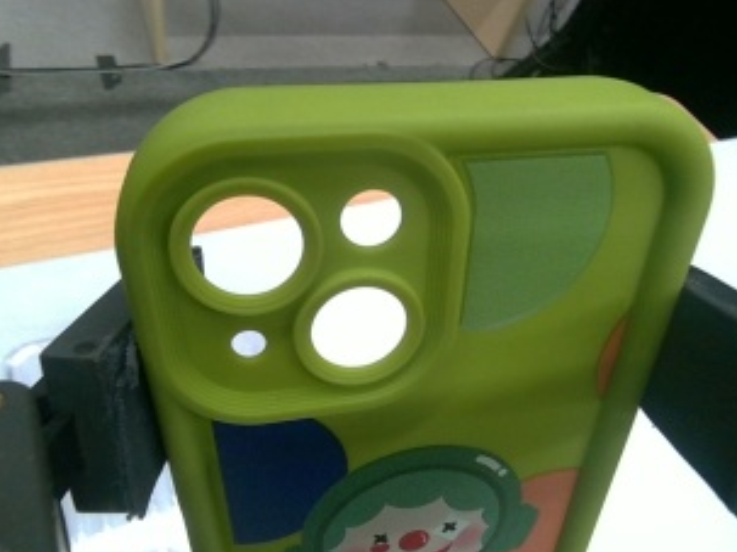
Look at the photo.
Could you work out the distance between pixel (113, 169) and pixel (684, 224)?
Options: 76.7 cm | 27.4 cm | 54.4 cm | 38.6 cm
38.6 cm
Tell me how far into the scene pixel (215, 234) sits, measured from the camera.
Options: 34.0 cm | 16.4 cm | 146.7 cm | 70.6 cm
34.0 cm
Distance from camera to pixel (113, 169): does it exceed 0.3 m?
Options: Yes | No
Yes
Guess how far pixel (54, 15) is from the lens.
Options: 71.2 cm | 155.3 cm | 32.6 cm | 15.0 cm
155.3 cm
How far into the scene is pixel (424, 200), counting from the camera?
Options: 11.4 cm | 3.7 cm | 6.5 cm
6.5 cm
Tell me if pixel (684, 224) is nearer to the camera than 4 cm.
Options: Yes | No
No
